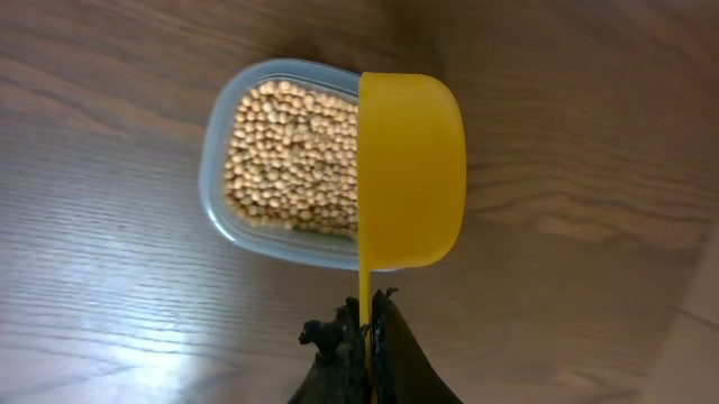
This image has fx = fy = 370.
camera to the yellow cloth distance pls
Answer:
There isn't a yellow cloth in this view.
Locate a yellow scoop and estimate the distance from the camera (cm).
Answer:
(410,168), 9.4 cm
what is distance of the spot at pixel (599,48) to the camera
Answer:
34.9 cm.
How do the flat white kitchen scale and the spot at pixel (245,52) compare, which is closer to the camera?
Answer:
I can't tell, because I don't see any flat white kitchen scale.
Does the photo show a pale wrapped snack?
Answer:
No.
